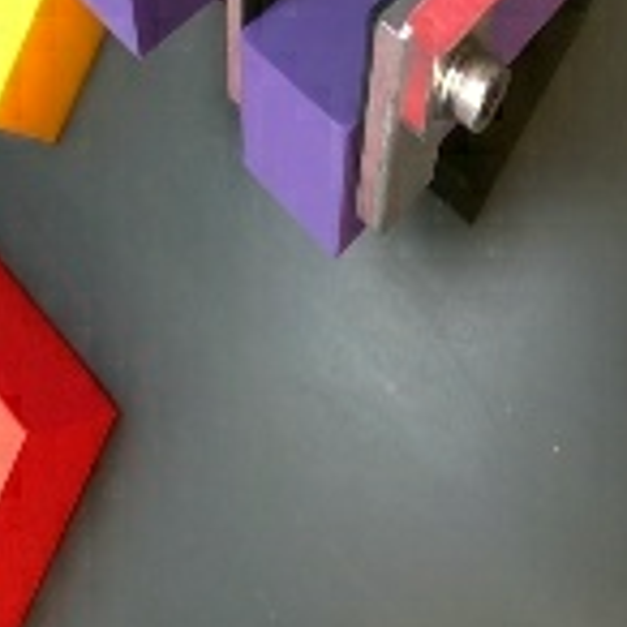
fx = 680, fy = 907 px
Give the depth of the surface at (143, 410) relative to the camera. About 25.9 centimeters.
I need the actual distance from the surface at (88, 603) to the surface at (143, 410), not the on-screen one. They're about 6.4 centimeters apart.
Is the camera more than 56 centimeters away from the surface at (79, 341)? True or false? false
I'm wondering how far the surface at (208, 457) is from the surface at (70, 92). approx 12.2 centimeters
